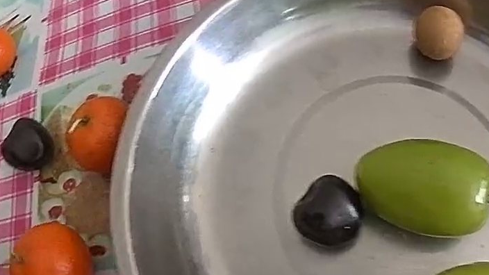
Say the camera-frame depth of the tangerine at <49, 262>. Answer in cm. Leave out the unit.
16.8
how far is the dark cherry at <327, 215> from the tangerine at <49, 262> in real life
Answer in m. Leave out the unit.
0.115
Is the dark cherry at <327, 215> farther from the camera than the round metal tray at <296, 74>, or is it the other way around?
round metal tray
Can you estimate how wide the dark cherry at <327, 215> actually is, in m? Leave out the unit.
0.026
